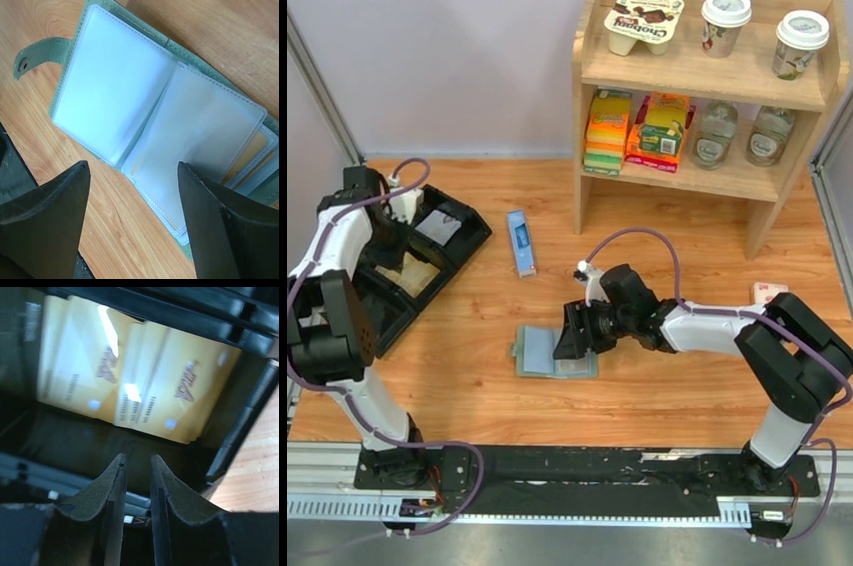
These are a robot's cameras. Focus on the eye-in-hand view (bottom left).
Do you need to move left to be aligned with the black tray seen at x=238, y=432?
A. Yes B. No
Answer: B.
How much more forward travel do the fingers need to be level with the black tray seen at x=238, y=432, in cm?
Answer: 2.6 cm.
